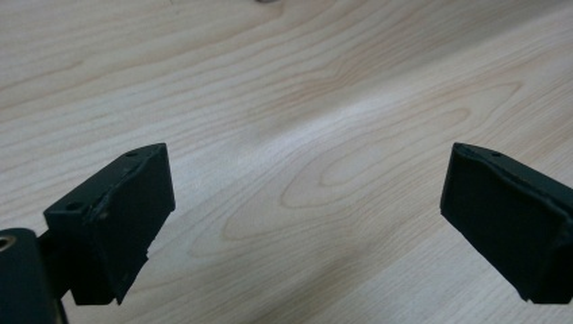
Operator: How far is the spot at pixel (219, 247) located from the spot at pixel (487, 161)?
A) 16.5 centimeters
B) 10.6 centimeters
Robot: B
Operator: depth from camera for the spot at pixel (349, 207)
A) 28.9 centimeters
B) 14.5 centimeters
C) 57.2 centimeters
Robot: B
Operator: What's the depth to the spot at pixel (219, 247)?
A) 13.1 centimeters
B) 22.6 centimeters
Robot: A
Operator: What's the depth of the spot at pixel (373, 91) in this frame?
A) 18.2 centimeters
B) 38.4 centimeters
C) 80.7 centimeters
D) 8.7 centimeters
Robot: A
